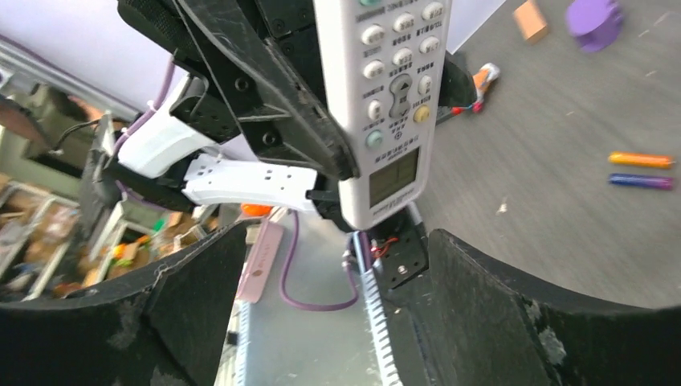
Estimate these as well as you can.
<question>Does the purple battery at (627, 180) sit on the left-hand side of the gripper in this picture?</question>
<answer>No</answer>
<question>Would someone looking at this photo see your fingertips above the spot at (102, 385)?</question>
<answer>Yes</answer>
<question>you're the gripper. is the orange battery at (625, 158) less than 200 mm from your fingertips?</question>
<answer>No</answer>
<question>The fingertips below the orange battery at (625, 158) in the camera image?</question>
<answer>Yes</answer>
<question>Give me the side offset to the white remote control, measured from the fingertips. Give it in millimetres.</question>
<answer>15 mm to the right</answer>
